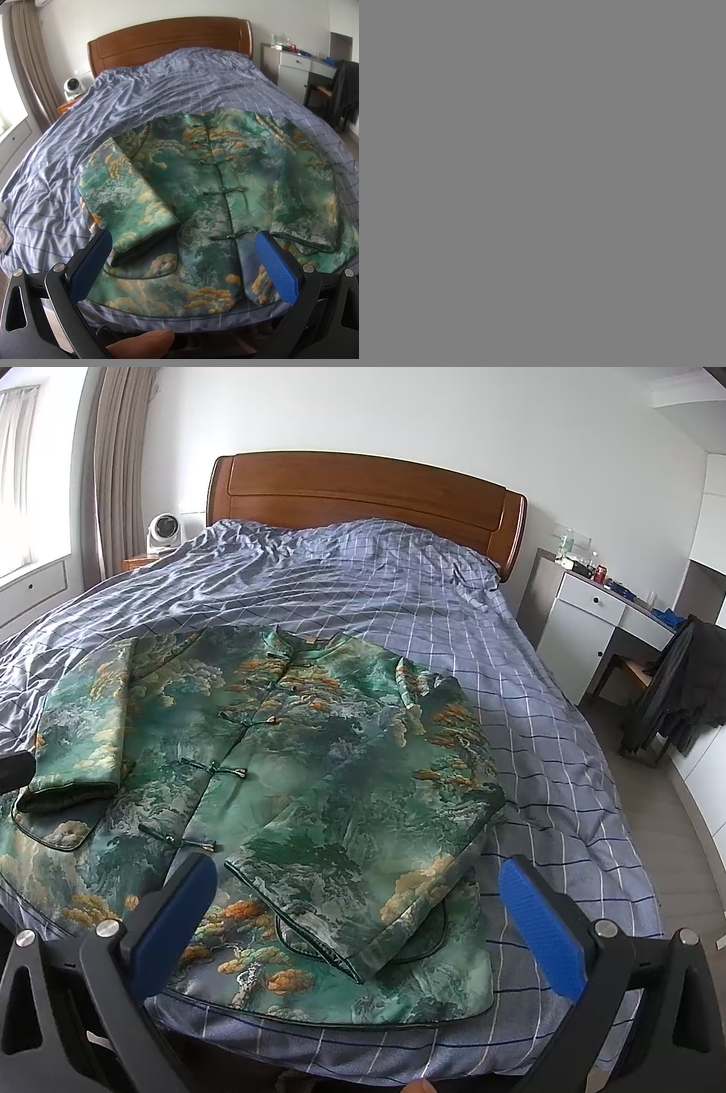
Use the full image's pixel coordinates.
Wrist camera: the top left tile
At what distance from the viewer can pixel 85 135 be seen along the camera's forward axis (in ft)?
2.075

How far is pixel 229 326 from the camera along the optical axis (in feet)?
0.667

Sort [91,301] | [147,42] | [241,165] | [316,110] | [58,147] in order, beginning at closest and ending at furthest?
[91,301], [241,165], [58,147], [147,42], [316,110]

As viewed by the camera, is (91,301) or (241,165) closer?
(91,301)

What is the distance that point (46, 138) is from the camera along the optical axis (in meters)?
0.708

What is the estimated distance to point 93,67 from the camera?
1474 mm

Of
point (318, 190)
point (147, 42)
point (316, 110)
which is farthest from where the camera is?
point (316, 110)

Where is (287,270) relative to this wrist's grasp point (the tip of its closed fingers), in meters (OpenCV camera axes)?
(0.050, 0.006, -0.068)

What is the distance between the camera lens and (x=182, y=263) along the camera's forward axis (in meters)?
0.248

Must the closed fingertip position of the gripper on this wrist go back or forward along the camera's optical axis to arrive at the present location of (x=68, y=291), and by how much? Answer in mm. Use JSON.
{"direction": "back", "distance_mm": 76}

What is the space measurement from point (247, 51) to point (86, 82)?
6.511 ft

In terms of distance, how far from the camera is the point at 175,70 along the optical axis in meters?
1.240

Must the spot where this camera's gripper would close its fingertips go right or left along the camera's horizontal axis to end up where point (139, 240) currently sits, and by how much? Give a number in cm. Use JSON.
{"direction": "left", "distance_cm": 6.6}

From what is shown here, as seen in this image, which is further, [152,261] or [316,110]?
[316,110]

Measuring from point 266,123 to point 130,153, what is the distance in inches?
16.80

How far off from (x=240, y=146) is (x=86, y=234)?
0.429m

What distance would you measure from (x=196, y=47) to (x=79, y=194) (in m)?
1.660

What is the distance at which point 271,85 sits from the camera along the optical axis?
92.1 centimetres

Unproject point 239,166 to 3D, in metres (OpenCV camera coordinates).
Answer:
(0.136, -0.031, 0.374)

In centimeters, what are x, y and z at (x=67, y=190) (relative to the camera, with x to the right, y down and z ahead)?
(-32.8, 3.1, 42.1)

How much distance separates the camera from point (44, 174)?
18.93 inches

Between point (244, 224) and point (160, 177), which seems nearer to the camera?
point (244, 224)

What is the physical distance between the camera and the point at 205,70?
3.923ft

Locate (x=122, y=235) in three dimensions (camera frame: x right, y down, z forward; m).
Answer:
(-0.095, 0.094, 0.265)

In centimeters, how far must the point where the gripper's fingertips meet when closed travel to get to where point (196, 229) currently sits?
16.2

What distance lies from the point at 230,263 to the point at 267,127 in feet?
1.383

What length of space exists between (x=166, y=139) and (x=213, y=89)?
1.842ft
